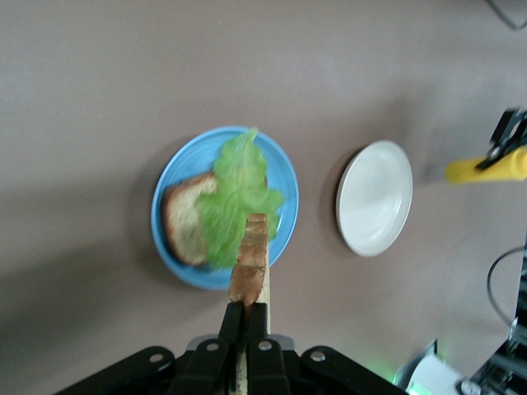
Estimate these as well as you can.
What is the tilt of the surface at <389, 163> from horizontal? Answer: About 22 deg.
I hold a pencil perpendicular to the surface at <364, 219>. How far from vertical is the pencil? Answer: About 1 deg.
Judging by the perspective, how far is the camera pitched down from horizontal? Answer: About 54 deg.
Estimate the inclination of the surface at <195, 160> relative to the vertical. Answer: About 81 deg.
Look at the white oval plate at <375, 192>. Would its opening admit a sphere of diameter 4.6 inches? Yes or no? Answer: Yes.
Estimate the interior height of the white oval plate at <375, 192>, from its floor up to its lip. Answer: About 0.7 inches.
